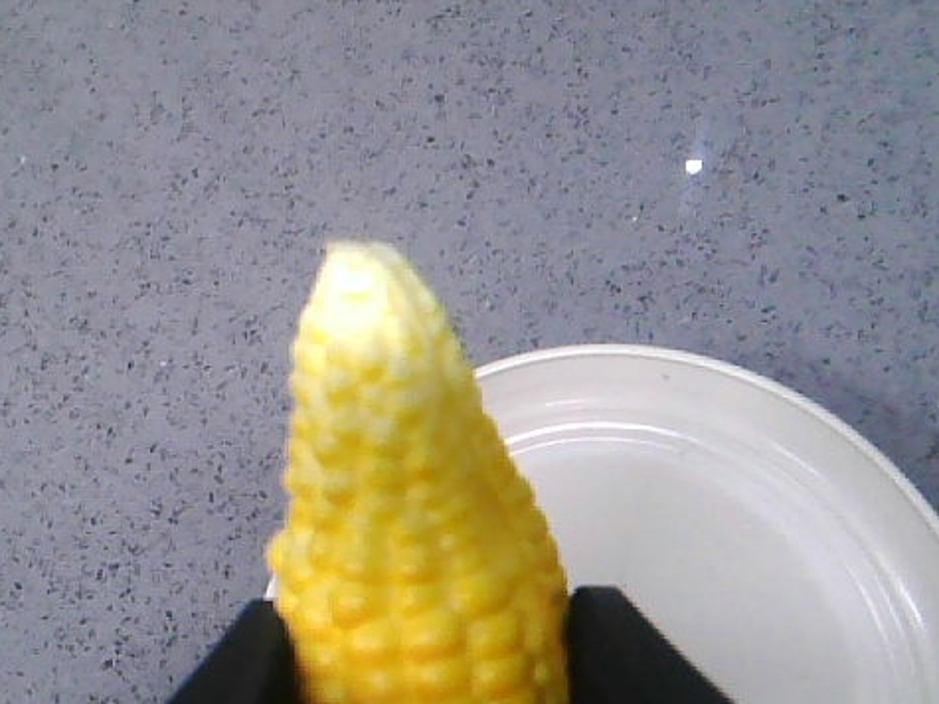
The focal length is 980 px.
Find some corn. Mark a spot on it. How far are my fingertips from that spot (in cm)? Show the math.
Where the fingertips would meet: pixel (430, 658), depth ≈ 12.0 cm
Corn: pixel (422, 598), depth ≈ 10.4 cm
Ahead = object depth − fingertip depth = 10.4 − 12.0 = -1.6 cm
Right of the fingertips ≈ -0.1 cm
Down from the fingertips ≈ -1.0 cm
Total distance = √(ahead² + right² + down²) = √((-1.6)² + (-0.1)² + (-1.0)²) = 1.9 cm
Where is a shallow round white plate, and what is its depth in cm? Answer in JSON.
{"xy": [698, 489], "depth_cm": 29.1}
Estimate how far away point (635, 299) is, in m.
0.324
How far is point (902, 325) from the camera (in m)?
0.309
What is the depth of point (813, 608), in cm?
27.7
